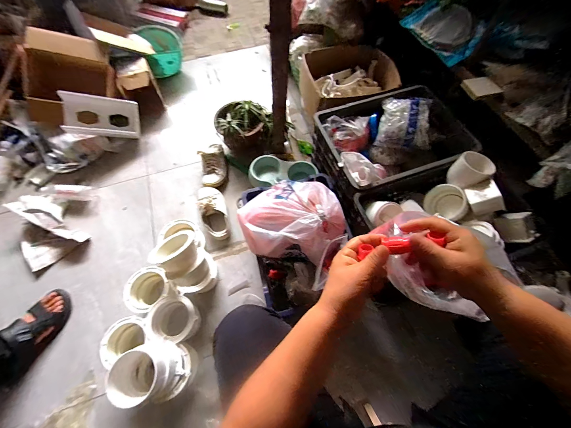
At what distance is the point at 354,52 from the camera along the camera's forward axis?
106.8cm

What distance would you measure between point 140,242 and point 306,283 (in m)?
0.70

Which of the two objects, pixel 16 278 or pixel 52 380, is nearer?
pixel 52 380

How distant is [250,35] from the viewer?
1.64 m

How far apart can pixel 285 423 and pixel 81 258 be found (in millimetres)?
1024

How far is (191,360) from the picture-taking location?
0.70 m

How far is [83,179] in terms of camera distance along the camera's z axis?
1.07m

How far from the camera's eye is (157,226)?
3.289 feet

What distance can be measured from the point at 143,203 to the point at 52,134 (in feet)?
1.77

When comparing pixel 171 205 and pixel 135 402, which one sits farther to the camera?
pixel 171 205

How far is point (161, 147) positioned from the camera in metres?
1.21

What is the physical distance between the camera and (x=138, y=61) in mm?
1227

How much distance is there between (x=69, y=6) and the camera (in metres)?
1.10

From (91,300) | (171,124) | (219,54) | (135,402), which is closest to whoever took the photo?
(135,402)

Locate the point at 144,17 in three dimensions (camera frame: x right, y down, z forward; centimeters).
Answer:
(-87.6, -122.4, 151.0)

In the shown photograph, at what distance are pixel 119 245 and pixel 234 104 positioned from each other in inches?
29.38

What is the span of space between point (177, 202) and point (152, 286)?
364mm

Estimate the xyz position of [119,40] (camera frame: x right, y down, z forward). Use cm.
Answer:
(-82.3, -86.2, 120.5)

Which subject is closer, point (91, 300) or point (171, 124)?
point (91, 300)

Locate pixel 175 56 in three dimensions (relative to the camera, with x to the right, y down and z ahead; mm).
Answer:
(-624, -891, 1374)

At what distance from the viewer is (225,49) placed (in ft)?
5.31

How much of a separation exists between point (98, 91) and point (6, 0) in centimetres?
59.7

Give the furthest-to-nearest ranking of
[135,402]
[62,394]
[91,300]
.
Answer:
[91,300] > [62,394] > [135,402]
